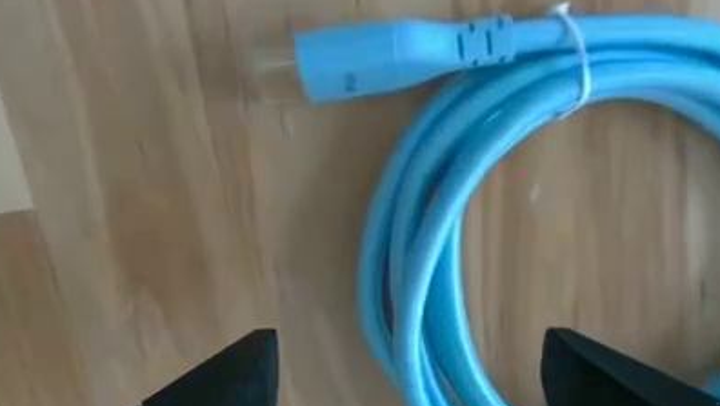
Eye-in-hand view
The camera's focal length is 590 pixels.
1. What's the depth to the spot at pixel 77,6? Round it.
About 5in from the camera.
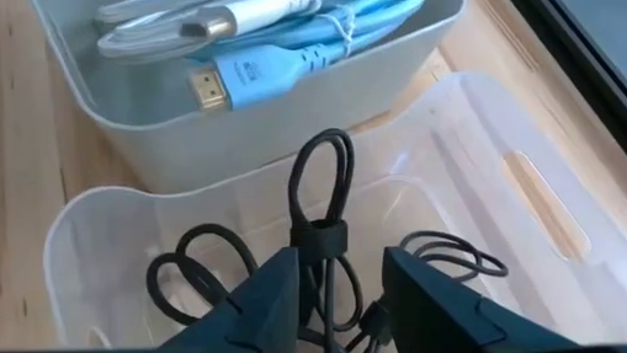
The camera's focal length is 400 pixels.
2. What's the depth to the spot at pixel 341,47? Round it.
About 7in from the camera.
